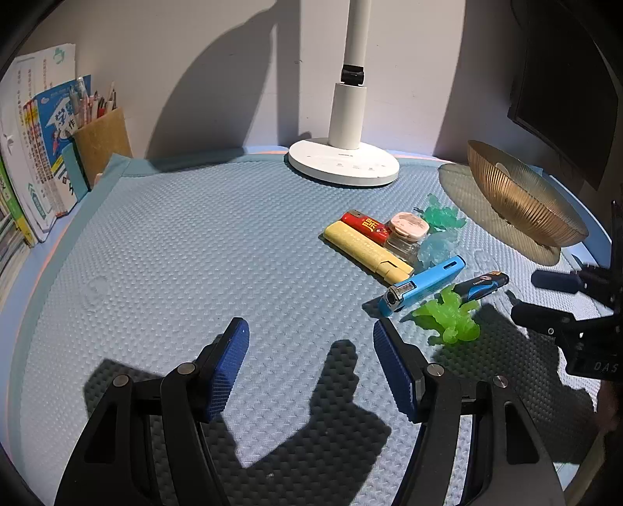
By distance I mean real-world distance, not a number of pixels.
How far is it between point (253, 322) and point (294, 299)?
1.26 inches

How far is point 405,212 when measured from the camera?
0.739 ft

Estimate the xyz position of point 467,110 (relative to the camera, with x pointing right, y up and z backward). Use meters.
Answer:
(0.342, 0.324, -0.356)

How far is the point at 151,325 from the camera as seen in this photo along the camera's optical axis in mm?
130

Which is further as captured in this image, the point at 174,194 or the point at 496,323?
the point at 174,194

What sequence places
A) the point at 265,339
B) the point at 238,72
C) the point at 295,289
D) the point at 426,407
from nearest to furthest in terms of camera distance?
the point at 426,407, the point at 265,339, the point at 295,289, the point at 238,72

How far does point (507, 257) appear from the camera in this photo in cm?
20.8

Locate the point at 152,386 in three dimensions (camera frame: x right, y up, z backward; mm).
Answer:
(-58, -47, -65)

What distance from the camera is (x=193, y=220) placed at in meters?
0.21

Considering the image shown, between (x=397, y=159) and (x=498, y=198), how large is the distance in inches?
7.14

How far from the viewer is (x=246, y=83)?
29.3cm

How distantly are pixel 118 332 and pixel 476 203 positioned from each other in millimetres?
439

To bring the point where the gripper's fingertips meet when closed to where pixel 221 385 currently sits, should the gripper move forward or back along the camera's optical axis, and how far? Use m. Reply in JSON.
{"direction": "back", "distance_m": 0.055}

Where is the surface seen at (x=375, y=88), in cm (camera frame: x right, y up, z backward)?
(11.3, 29.8, -32.5)

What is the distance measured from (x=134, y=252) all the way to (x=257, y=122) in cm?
29.3

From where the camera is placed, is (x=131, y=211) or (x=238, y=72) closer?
(x=131, y=211)

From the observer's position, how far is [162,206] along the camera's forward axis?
0.722 ft

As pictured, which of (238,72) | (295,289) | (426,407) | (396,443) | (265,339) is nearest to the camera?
(426,407)

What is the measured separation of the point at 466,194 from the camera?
30.4 cm

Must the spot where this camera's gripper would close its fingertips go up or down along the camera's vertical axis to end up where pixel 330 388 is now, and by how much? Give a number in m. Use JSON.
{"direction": "down", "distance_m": 0.035}

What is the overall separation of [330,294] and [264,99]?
1.104ft

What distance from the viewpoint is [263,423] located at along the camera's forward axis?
101 mm

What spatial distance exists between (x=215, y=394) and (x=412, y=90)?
0.50 meters

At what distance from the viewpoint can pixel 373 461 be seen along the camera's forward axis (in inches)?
3.41

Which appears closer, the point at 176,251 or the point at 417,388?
the point at 417,388

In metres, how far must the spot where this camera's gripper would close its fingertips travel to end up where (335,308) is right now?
0.03

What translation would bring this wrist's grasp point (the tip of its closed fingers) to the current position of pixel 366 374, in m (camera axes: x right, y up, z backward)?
(0.033, -0.031, 0.007)
